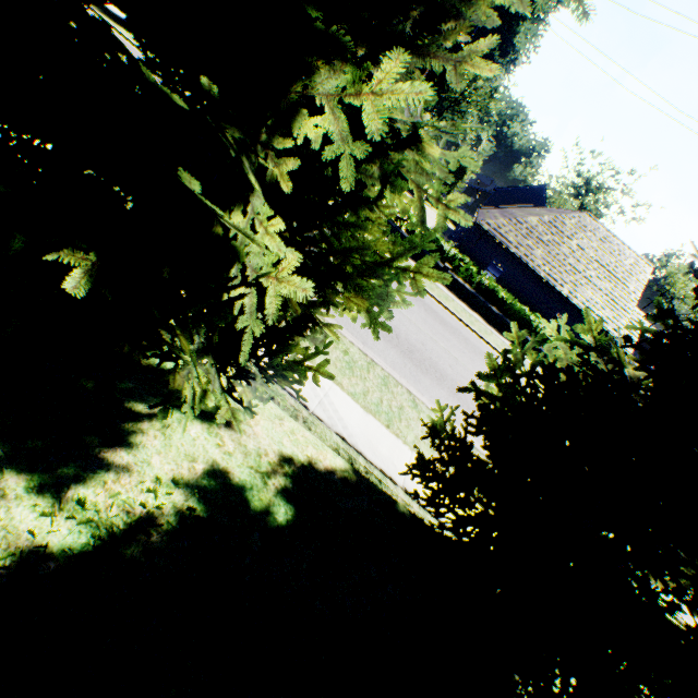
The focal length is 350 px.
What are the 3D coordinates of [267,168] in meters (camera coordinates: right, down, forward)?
(-0.61, -1.36, 2.63)

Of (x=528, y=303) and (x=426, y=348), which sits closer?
(x=426, y=348)

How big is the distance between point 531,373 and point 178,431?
4.00 meters

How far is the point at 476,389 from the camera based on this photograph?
137 inches

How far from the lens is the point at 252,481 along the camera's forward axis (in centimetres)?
394

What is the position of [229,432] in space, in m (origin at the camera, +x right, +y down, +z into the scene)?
(-1.46, 1.02, 4.27)

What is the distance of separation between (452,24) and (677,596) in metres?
5.48

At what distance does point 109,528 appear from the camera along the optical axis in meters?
2.92

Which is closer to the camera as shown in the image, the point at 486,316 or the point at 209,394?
the point at 209,394

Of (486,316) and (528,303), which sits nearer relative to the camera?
(486,316)

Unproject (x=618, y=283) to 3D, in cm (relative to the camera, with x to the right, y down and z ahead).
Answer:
(1699, -415, 2197)

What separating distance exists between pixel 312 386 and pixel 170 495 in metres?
3.91

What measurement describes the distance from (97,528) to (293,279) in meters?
2.76

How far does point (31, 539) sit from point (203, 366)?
173 centimetres

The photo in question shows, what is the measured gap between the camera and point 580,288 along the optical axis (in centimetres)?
2111

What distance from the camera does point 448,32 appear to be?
257 cm

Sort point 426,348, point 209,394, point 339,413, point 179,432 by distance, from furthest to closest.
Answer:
1. point 426,348
2. point 339,413
3. point 179,432
4. point 209,394

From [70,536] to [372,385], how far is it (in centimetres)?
633

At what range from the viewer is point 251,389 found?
14.0ft

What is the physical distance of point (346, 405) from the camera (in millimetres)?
7328

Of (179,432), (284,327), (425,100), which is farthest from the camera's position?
(425,100)

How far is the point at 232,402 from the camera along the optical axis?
4684 millimetres

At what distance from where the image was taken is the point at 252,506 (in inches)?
147
